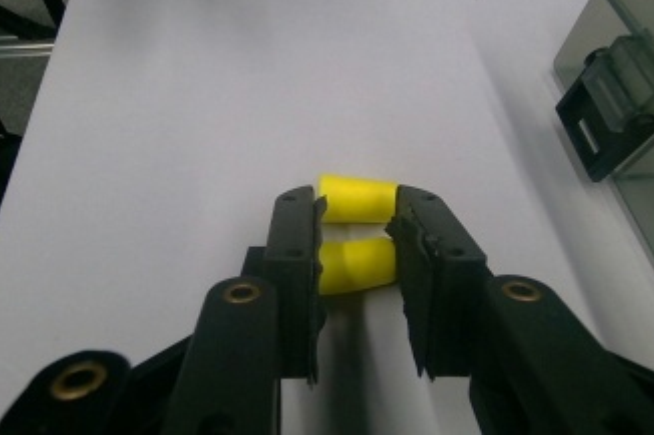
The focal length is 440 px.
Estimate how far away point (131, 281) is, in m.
0.110
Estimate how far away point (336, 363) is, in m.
0.100
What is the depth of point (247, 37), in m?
0.161
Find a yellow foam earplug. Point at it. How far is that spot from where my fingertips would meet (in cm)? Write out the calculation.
Where the fingertips would meet: pixel (352, 227), depth ≈ 11.2 cm
Yellow foam earplug: pixel (358, 261), depth ≈ 9.0 cm
Ahead = object depth − fingertip depth = 9.0 − 11.2 = -2.2 cm
Right of the fingertips ≈ -0.1 cm
Down from the fingertips ≈ 0.5 cm
Distance = √(ahead² + right² + down²) = √((-2.2)² + (-0.1)² + 0.5²) = 2.3 cm
